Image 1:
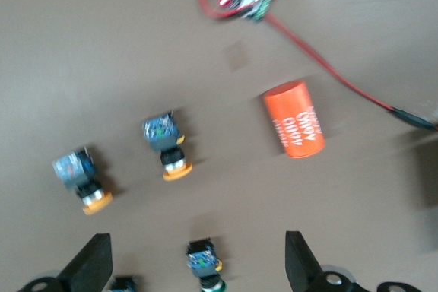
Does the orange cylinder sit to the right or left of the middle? right
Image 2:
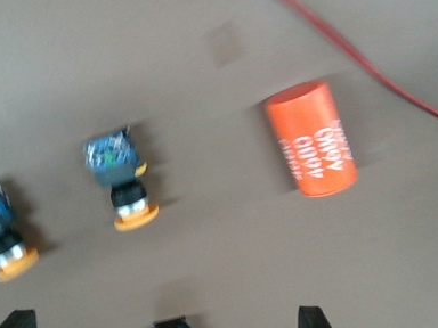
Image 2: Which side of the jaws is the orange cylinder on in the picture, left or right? right
